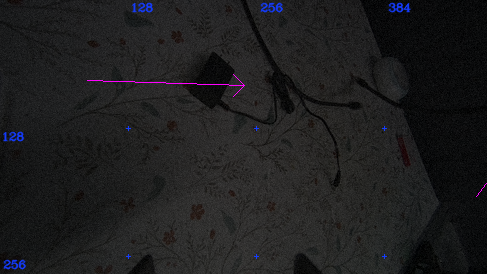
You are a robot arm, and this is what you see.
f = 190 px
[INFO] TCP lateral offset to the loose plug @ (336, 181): Right: 19 centimetres
